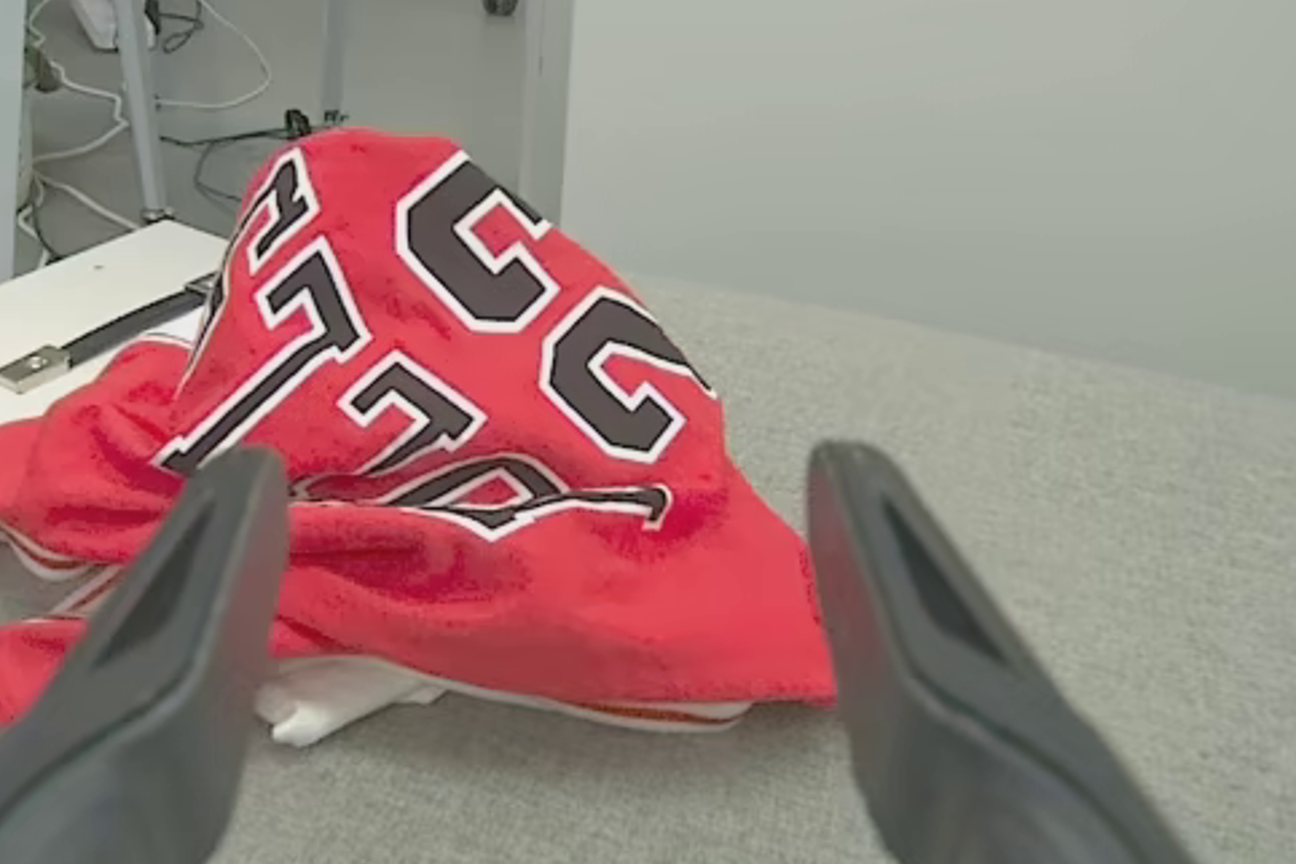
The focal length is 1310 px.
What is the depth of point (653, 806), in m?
0.28
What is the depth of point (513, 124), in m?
1.82
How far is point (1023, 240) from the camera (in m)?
0.70
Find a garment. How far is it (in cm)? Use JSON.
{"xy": [548, 559], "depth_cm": 26.3}
